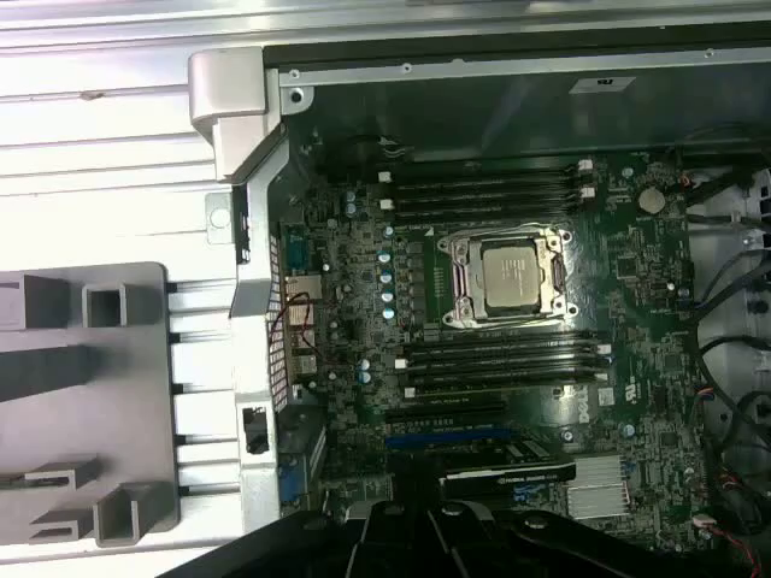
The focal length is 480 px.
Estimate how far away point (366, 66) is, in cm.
21.1
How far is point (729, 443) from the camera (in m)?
0.358
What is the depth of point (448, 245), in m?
0.359
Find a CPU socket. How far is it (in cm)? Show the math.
Location: (507, 270)
Opposite edges: (454, 280), (564, 272)
Size in the image = sqrt((564 - 454)^2 + (280 - 272)^2) = 110 px
True size: about 8.3 cm
Depth = focal length * true size / size in the image = 480 * 8.3 / 110 = 36.2 cm
